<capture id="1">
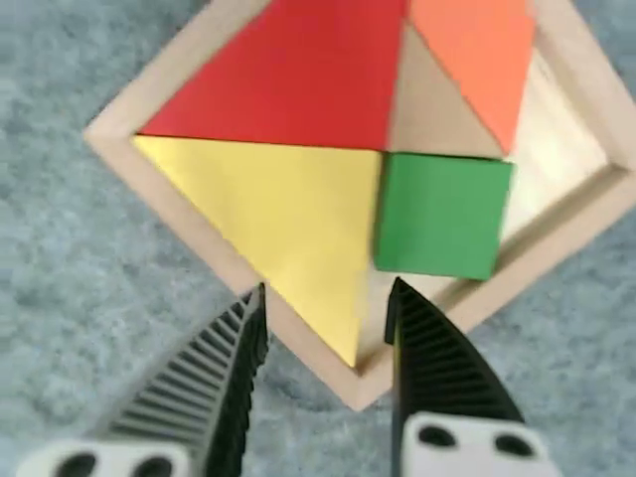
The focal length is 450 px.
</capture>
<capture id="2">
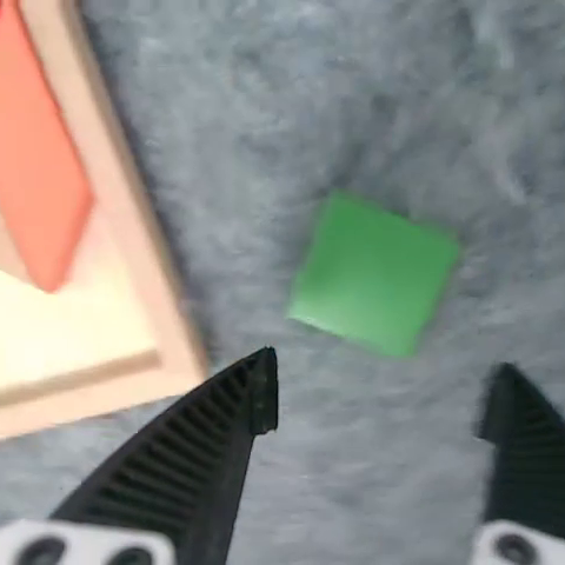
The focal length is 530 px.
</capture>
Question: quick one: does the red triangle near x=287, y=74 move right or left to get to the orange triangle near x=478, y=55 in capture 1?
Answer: Right.

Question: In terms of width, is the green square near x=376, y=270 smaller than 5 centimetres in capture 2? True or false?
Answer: True.

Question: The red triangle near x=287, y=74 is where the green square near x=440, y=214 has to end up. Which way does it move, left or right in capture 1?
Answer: Left.

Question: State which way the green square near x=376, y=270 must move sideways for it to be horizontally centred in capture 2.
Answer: Left.

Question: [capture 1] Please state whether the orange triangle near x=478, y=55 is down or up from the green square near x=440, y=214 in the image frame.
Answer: Up.

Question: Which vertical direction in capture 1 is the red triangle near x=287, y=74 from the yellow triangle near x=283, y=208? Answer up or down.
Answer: Up.

